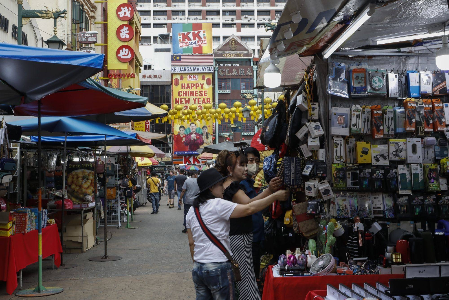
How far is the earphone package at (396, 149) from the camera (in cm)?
523.8
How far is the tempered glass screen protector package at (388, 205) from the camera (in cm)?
519.9
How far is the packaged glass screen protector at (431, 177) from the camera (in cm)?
515.2
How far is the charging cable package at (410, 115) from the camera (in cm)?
519.1
